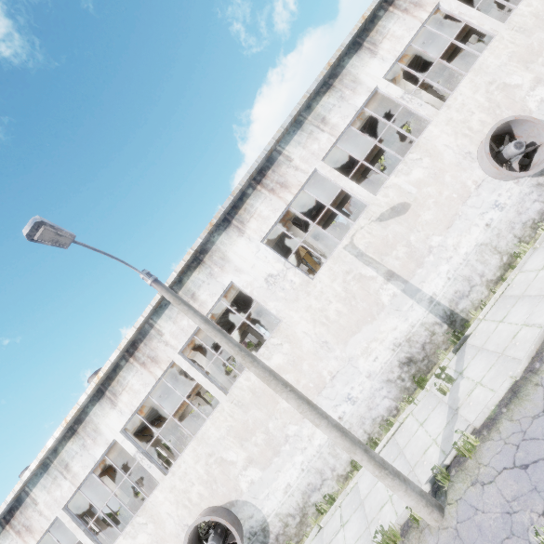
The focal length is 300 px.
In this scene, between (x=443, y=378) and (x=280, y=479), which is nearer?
(x=443, y=378)

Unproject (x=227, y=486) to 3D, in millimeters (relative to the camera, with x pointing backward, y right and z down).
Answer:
(-11531, -1747, 8342)

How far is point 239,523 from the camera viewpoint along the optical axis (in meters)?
11.3

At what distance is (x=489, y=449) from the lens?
6486 mm

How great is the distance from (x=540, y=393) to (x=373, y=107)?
45.2 ft

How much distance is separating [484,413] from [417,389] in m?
3.79

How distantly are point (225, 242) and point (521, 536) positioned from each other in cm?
1107

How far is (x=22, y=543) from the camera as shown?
41.0ft

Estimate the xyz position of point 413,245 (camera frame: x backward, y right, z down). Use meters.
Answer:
(-11.31, 5.35, -1.02)

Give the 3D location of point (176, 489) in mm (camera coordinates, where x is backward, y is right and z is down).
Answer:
(-11799, -3823, 8656)

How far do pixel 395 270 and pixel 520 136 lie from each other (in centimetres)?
685

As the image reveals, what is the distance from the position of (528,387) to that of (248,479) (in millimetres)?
9806

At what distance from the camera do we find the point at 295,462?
11259mm

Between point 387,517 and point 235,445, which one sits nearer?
point 387,517

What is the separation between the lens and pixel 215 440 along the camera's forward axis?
1174 cm

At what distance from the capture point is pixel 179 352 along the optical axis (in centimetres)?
1239

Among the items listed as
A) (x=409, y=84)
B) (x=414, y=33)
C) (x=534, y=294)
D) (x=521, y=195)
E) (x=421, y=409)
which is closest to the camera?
(x=534, y=294)

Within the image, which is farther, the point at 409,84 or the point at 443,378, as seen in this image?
the point at 409,84

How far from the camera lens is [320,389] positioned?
11.4m

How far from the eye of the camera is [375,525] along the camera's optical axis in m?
8.04

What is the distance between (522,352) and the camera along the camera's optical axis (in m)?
7.54

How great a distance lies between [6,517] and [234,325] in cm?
2007

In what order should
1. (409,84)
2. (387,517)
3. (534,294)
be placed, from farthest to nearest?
1. (409,84)
2. (534,294)
3. (387,517)
